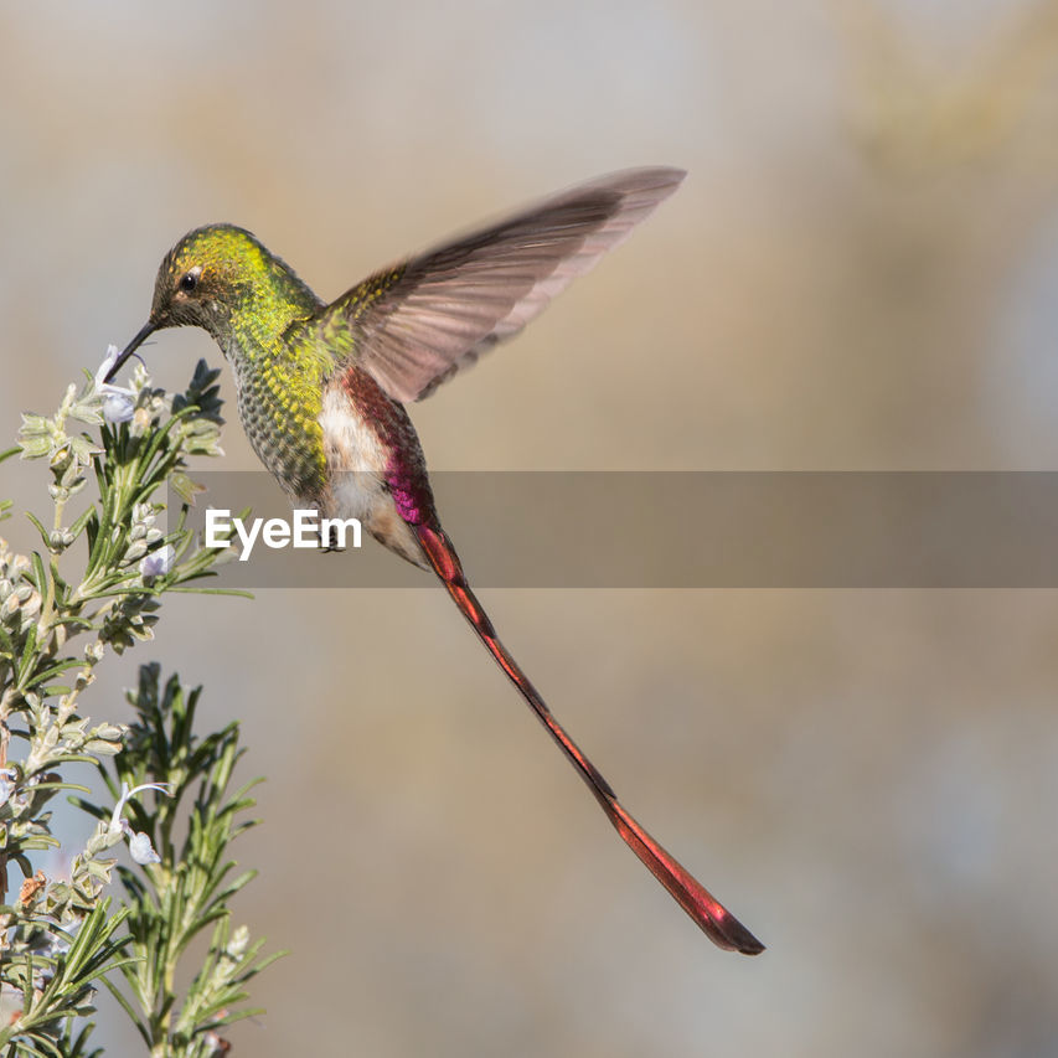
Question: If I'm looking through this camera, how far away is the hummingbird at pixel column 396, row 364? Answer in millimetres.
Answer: 299 mm

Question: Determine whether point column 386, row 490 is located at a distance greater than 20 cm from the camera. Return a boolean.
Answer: True

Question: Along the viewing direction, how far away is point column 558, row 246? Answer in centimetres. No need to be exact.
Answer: 27 cm

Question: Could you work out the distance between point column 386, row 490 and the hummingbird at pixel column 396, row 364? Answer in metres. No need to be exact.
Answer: 0.02 m

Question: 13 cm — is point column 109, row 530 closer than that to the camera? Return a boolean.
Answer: False

